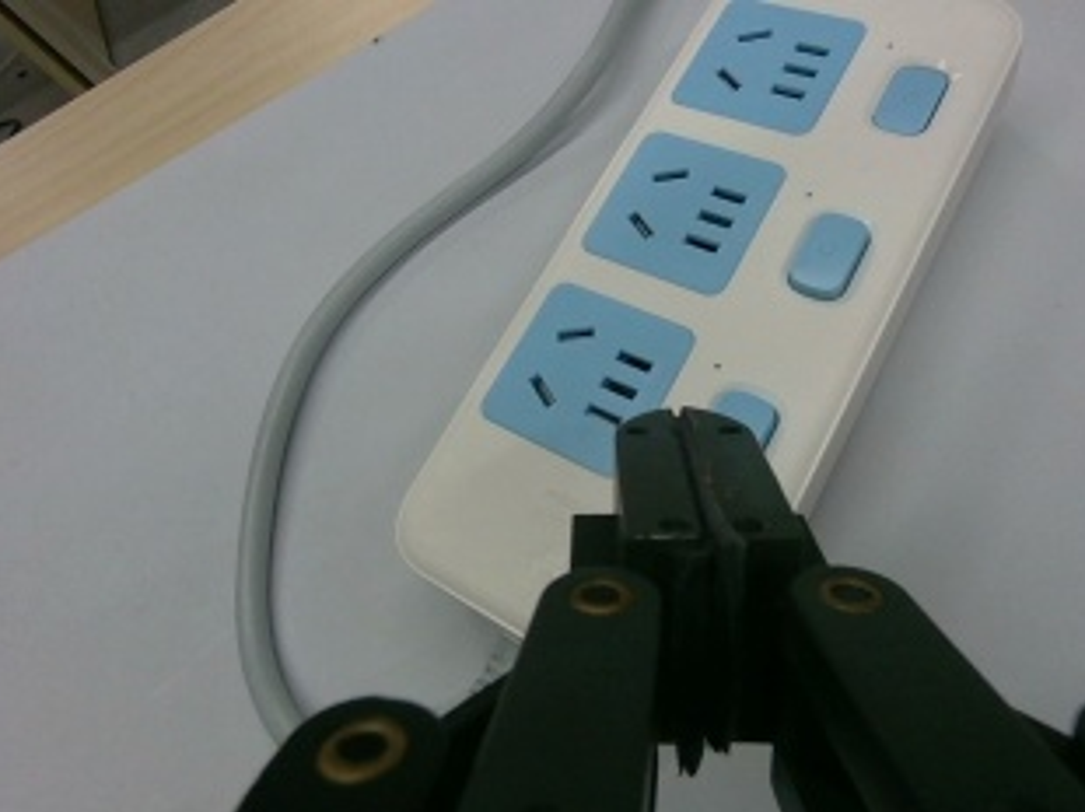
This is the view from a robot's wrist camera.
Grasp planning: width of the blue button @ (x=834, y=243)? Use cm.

1.2 centimetres

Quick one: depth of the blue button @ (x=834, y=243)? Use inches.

5.9 inches

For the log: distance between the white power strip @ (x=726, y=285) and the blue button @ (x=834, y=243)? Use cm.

2.2 centimetres

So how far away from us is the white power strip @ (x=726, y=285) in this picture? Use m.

0.153 metres

